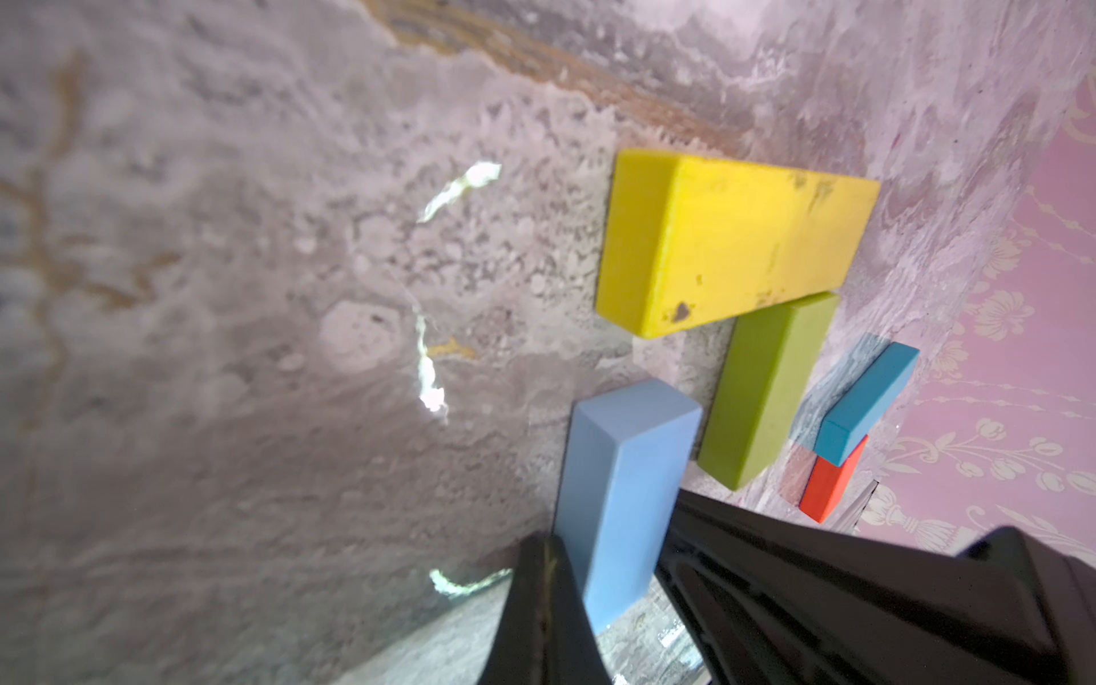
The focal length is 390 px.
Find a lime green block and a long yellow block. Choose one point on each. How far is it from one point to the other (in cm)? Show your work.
Lime green block: pixel (778, 336), depth ≈ 10.6 cm
Long yellow block: pixel (728, 238), depth ≈ 7.1 cm
Gap across the image ≈ 3.5 cm
Depth gap = 10.6 − 7.1 = 3.5 cm
Distance = √(gap across the image² + depth gap²) = √(3.5² + 3.5²) = 4.9 cm
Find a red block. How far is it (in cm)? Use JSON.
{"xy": [827, 483], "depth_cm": 24.9}
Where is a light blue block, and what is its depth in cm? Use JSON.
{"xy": [633, 429], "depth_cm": 7.9}
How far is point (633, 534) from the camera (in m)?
0.09
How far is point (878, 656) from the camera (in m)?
0.07
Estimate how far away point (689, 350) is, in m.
0.11
